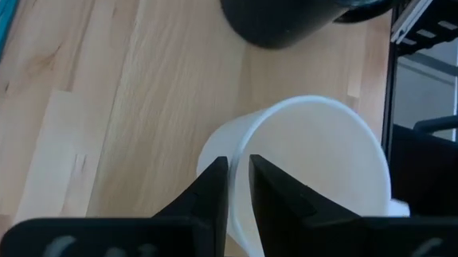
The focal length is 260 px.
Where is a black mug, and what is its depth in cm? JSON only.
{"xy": [277, 7], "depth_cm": 15.9}
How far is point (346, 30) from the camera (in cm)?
23.7
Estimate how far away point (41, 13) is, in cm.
30.4
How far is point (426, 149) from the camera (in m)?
0.662
